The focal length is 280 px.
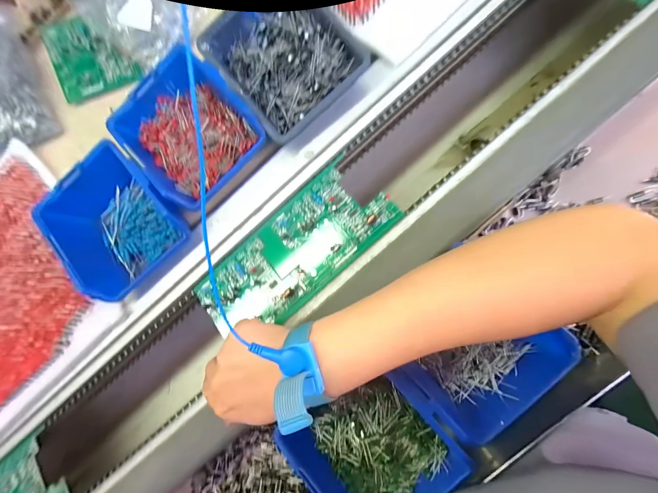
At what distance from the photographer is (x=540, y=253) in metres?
0.16

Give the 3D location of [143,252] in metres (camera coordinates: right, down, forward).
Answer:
(-0.218, 0.007, 0.327)

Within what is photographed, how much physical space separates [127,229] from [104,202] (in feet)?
0.13

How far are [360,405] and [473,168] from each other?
0.819 feet

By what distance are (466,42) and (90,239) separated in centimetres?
45.5

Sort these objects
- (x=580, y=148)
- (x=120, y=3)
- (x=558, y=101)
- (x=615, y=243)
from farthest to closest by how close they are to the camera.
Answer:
1. (x=120, y=3)
2. (x=580, y=148)
3. (x=558, y=101)
4. (x=615, y=243)

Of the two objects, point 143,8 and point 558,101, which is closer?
point 558,101

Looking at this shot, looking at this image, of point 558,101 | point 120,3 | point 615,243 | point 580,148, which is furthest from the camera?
point 120,3

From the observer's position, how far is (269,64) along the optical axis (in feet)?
0.97

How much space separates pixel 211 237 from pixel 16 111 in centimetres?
31.0

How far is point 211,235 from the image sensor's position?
30.0 cm

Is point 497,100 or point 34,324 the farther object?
point 497,100

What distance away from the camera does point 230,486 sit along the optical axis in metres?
0.30

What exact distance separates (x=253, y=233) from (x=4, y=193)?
345 mm

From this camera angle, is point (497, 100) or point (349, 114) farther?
point (497, 100)

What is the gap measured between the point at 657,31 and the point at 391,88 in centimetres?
21.9

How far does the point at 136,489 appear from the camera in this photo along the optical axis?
26.7cm

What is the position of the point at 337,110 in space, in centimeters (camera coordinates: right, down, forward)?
(0.9, -14.6, 29.7)

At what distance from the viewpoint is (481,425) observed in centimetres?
24.8

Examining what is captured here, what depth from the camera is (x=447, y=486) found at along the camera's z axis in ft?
0.77

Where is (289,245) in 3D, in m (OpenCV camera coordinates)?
(-0.041, -0.001, 0.292)

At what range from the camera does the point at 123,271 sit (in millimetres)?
320

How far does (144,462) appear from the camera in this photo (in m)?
0.27
